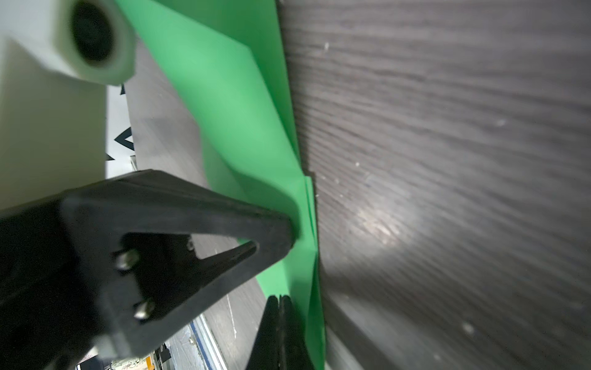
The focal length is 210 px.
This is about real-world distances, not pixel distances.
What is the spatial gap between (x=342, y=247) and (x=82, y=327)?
103mm

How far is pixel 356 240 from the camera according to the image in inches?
2.87

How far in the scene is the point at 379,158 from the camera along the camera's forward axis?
6.1 centimetres

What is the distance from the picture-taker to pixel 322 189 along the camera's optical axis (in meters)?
0.080

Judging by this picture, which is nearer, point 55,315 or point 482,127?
point 482,127

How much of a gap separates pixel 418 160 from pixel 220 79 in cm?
6.4

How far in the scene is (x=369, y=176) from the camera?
0.064 meters

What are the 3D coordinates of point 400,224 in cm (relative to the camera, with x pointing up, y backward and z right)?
(-1.0, -6.1, 3.4)

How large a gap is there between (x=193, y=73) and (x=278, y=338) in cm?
8.9

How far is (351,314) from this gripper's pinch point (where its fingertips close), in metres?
0.031

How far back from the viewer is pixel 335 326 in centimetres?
8.9

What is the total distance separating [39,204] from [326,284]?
104 mm

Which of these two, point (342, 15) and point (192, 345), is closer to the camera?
point (342, 15)

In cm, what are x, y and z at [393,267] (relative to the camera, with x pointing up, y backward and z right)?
(-2.4, -6.5, 3.5)

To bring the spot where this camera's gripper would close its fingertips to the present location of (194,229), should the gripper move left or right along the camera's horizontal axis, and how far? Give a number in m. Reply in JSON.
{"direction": "left", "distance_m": 0.033}

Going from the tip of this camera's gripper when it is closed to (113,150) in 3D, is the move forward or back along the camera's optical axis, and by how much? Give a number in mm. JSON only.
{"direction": "forward", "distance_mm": 408}

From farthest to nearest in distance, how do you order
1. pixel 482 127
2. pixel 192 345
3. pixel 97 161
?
pixel 192 345 → pixel 97 161 → pixel 482 127

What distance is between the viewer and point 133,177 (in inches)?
3.90

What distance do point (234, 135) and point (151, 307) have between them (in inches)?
2.91

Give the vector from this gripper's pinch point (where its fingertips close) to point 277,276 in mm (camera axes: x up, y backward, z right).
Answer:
(6, -16, -2)

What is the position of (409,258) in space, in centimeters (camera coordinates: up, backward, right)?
(-2.0, -6.1, 3.7)

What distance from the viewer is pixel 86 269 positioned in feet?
0.242

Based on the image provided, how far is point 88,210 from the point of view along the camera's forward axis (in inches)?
2.69

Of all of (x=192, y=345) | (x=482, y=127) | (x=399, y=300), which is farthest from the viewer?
(x=192, y=345)

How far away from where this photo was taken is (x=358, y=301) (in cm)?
7.7

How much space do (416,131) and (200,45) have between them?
6.8 centimetres
